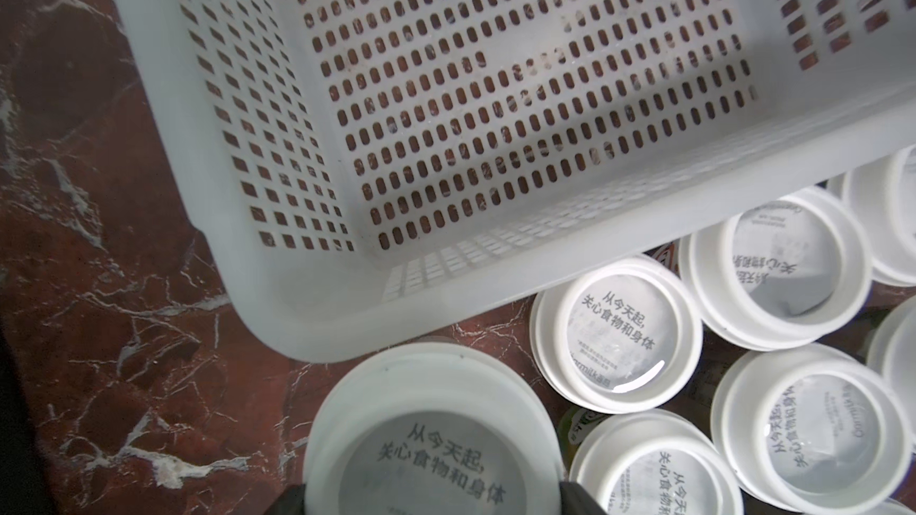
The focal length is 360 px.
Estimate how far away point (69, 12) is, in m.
0.244
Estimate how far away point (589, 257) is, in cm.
12.7
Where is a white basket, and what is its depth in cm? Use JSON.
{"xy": [430, 143], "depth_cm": 23.3}
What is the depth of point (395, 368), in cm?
8.9
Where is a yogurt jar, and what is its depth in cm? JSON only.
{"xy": [773, 269], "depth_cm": 16.6}
